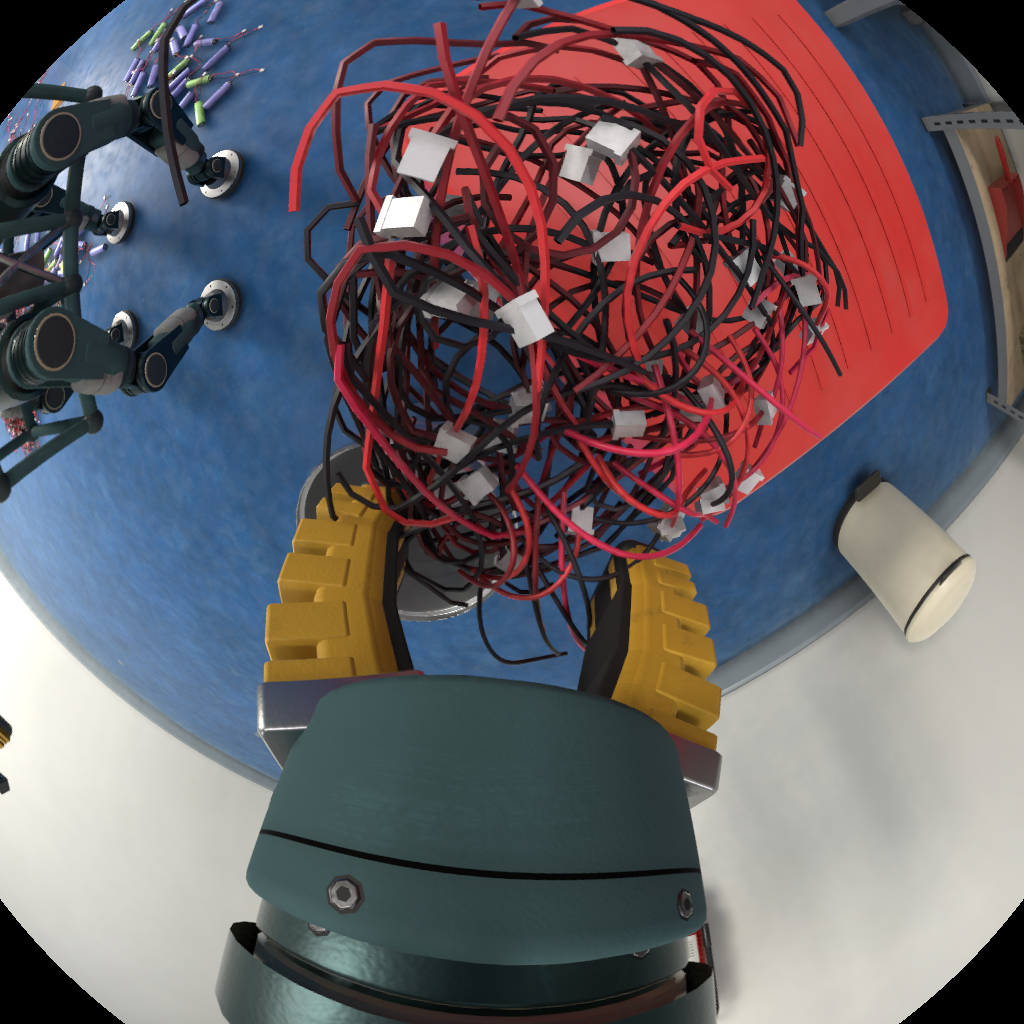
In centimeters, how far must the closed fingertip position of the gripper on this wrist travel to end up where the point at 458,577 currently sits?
46.7

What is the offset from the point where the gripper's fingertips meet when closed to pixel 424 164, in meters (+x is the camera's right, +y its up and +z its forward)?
(-0.011, 0.071, -0.076)

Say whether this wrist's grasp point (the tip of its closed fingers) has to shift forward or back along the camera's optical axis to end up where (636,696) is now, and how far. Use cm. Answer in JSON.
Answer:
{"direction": "back", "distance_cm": 5.2}

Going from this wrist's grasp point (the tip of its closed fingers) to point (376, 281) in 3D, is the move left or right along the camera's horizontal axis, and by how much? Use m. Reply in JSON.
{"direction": "left", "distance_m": 0.024}

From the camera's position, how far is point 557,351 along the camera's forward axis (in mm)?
83

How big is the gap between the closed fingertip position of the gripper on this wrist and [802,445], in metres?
0.19

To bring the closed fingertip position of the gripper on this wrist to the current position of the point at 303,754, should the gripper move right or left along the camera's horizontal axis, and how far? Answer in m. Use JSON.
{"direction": "left", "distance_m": 0.025}

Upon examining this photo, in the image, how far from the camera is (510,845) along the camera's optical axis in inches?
1.02

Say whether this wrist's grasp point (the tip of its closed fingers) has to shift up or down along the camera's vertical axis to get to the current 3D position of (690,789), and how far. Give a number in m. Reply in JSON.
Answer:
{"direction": "down", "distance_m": 0.029}

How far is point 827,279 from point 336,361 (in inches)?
5.13

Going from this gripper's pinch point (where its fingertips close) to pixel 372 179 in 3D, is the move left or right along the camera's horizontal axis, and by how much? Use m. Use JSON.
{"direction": "left", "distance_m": 0.022}

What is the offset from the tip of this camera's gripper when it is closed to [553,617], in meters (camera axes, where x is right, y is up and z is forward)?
(0.102, -0.236, 0.787)

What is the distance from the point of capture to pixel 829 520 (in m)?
0.76

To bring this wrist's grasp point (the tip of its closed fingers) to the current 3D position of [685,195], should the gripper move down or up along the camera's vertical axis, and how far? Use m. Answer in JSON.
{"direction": "up", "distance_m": 0.085}

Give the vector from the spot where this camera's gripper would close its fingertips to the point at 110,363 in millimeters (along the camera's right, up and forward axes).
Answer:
(-461, 189, 130)

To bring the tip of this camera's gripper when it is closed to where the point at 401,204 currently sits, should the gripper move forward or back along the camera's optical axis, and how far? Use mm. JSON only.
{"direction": "back", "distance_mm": 69}

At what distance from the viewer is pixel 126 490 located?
0.69 m

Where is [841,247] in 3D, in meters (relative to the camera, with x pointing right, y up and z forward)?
(0.173, 0.139, 0.115)

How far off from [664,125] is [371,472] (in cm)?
10.2

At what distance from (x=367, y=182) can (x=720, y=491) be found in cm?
11.3
